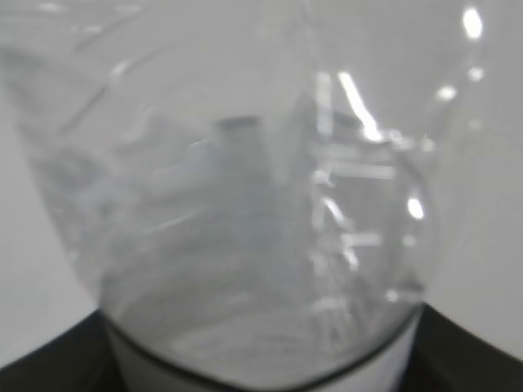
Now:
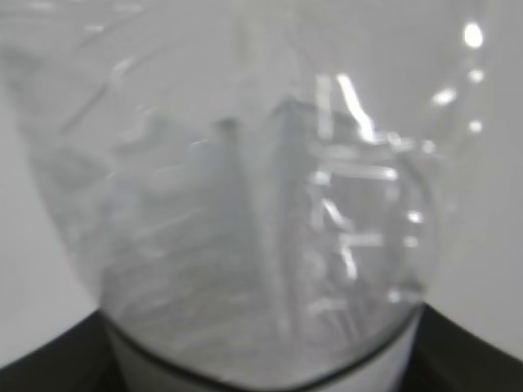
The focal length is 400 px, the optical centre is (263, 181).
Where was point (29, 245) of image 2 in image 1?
[54, 252]
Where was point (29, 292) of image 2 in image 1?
[54, 298]
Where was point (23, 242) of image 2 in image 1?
[48, 250]
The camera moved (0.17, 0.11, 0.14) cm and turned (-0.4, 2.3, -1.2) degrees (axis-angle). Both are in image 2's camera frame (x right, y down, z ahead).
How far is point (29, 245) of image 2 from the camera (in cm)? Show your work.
Same point in image 1: (54, 252)
Lens distortion: small
Corrected for the turn = (54, 252) rotated by (0.4, -2.3, 1.2) degrees = (32, 246)
Disparity in x = 32 - 29 = 3 px, too small to triangulate
Depth by eye: about 35.6 cm
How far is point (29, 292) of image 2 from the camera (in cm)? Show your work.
Same point in image 1: (54, 298)
Lens distortion: small
Corrected for the turn = (54, 298) rotated by (0.4, -2.3, 1.2) degrees = (31, 293)
Disparity in x = 31 - 29 = 2 px, too small to triangulate
Depth by eye: about 35.0 cm
